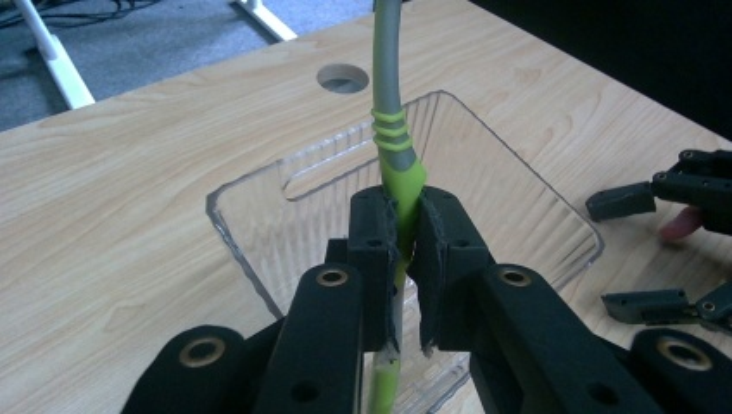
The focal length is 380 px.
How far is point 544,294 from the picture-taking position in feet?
0.22

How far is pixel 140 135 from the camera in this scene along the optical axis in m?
0.29

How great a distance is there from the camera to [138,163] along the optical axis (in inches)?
10.70

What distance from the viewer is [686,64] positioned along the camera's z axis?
86.7cm

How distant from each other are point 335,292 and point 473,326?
0.03 metres

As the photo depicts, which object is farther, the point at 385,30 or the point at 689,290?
the point at 689,290

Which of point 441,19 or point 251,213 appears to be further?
point 441,19

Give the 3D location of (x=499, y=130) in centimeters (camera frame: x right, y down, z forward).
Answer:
(11.9, -6.9, 33.4)

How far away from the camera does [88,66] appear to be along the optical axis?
4.110 feet

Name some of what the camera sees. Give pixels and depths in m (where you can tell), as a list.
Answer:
- clear ribbed plastic container (537, 183)
- toothbrush (392, 130): 0.095 m

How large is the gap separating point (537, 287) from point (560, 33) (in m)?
1.23

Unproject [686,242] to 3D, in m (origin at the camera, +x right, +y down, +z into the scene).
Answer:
(0.238, 0.026, 0.276)

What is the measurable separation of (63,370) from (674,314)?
0.32 meters

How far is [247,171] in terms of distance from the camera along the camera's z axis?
277 mm

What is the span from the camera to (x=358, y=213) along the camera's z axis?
0.09m

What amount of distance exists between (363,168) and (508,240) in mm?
75

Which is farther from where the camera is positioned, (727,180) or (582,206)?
(582,206)

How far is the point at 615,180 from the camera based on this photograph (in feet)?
1.01
